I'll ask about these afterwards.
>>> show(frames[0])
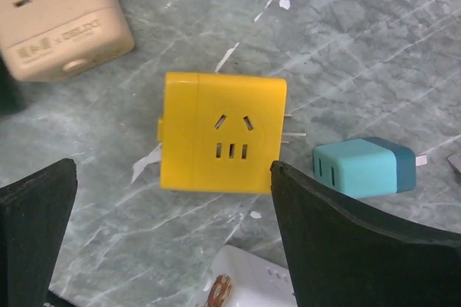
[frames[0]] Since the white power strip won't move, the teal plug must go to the left in the image to meet it.
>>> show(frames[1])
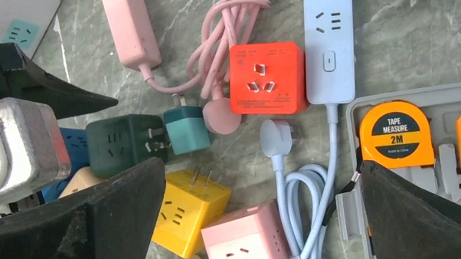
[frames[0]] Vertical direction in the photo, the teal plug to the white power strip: down.
